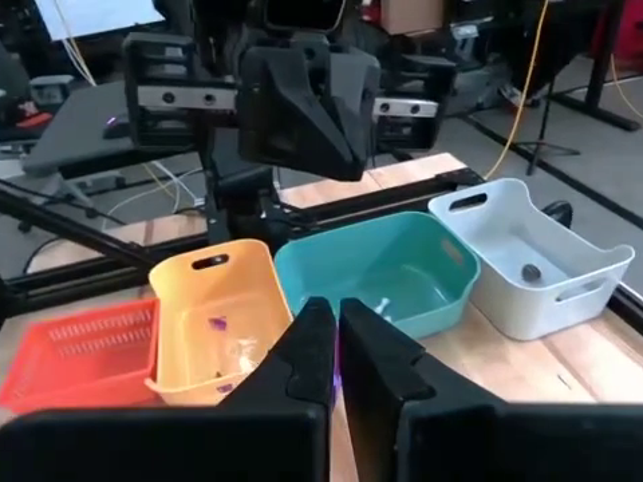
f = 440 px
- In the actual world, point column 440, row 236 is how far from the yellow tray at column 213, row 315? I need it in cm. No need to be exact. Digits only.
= 29
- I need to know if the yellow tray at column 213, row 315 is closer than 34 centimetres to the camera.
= No
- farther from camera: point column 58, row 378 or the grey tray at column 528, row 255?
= grey tray at column 528, row 255
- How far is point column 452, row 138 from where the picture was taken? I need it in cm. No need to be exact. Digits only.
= 283
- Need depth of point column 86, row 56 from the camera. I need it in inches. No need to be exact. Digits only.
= 101
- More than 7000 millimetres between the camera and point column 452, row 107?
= No
